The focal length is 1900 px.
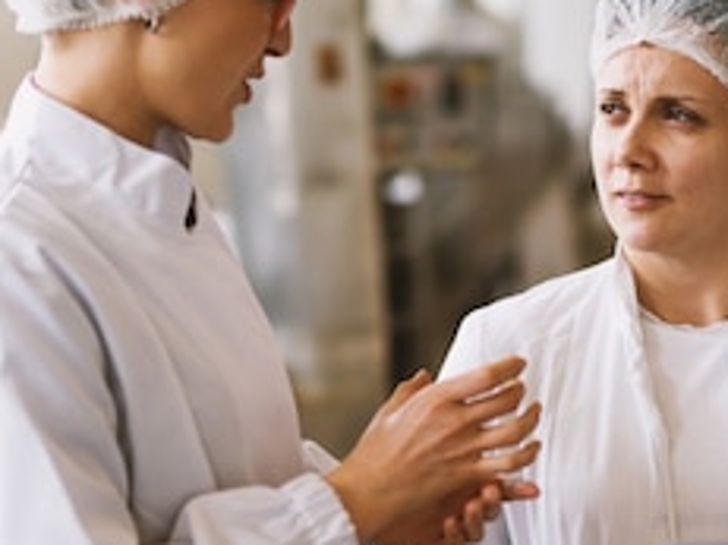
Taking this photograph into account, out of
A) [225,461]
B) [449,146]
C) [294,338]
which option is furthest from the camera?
[449,146]

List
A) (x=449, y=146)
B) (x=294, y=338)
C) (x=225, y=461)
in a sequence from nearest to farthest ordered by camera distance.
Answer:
(x=225, y=461) < (x=294, y=338) < (x=449, y=146)

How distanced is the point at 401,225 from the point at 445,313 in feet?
0.95

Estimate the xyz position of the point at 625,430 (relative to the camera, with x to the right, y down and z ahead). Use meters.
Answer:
(0.23, 0.14, 1.65)

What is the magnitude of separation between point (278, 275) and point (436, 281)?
0.79 m

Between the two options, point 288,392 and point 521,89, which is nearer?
point 288,392

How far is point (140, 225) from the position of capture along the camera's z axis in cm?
143

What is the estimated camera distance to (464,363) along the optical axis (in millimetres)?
1729

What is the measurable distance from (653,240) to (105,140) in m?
0.51

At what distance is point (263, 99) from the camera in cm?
470

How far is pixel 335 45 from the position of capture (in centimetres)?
490

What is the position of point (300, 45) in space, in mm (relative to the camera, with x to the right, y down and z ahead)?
(-155, -561, 4732)

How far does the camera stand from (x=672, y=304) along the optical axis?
1.71m

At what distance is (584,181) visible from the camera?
5.84 m

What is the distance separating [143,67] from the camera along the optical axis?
4.73 feet

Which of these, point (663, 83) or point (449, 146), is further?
point (449, 146)

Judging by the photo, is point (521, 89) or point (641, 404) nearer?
point (641, 404)

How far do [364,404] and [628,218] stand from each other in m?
3.33

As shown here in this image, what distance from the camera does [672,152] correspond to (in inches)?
65.3

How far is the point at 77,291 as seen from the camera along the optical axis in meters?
1.37

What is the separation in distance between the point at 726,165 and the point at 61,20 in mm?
598

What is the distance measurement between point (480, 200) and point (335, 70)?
1084mm

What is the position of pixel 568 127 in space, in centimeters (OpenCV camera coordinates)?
(67, -47, 617)
